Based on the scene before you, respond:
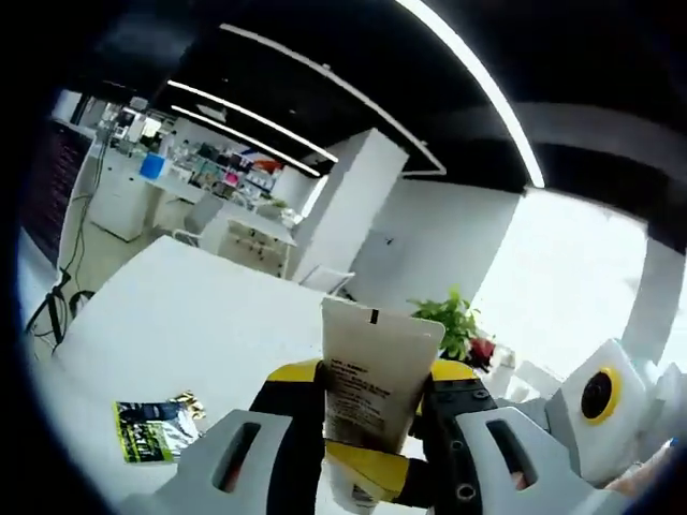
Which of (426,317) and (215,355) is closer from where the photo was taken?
(215,355)

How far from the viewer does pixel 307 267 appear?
290.4 centimetres

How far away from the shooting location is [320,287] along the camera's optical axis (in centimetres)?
145.7

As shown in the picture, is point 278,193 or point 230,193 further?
point 278,193

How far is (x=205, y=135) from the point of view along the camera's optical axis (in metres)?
4.009

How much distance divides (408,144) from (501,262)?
6.510ft

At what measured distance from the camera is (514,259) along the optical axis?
2.086 m

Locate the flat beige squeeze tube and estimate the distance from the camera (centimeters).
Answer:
(373, 370), 9.1 centimeters

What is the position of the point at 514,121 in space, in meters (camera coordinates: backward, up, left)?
(-1.263, 1.138, -1.193)

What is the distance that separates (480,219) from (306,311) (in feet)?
7.941

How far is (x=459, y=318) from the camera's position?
1.013 meters

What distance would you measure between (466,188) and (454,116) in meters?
1.052

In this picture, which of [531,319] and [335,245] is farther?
[335,245]

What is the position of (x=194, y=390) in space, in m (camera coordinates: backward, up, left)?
(-0.293, -0.245, 0.331)

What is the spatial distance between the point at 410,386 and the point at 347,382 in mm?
29

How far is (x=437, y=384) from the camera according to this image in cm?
8.0

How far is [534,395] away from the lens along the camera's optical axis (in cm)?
108.1

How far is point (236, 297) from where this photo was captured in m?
0.723
